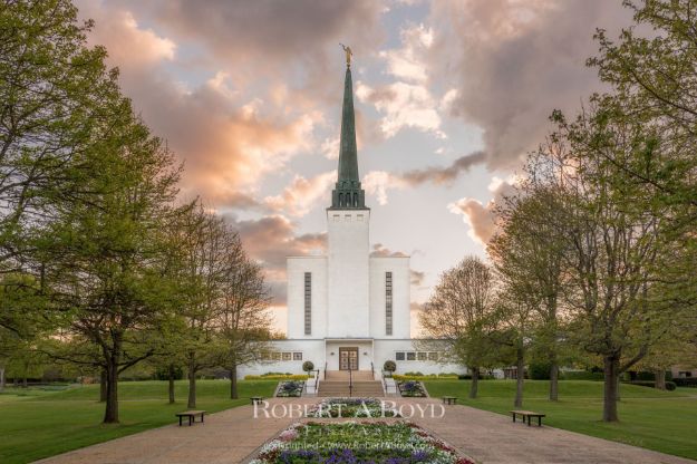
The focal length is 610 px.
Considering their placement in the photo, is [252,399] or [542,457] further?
[252,399]

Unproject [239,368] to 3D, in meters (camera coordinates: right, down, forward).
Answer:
(-11.68, 14.60, 64.69)

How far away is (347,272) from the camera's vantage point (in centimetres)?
6650

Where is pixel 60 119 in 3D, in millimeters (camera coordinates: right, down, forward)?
(-6809, -2652, 14320)

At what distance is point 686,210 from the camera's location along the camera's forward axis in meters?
12.2

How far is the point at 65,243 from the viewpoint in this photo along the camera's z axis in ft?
44.5

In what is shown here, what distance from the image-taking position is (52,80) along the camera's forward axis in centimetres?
1437

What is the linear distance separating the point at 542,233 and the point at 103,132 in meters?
16.4

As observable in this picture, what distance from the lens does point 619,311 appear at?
22359mm

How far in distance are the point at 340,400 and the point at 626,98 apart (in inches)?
1010

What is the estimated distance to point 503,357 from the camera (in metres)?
36.4

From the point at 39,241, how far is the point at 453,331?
119 feet

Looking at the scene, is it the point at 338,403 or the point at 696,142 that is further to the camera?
the point at 338,403

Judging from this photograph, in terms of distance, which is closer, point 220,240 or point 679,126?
point 679,126

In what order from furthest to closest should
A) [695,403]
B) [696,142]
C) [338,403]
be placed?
[695,403] > [338,403] > [696,142]

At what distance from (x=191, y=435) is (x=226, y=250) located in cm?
1838

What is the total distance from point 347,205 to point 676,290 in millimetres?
55513

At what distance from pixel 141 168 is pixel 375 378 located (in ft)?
131

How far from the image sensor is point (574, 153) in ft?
47.7

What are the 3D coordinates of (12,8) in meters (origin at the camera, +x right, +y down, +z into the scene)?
(-7.70, -5.13, 13.88)

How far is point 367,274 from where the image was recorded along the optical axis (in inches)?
2618

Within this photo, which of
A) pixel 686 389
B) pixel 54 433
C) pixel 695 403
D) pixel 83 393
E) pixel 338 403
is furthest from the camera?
pixel 686 389

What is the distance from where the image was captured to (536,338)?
25.7 m
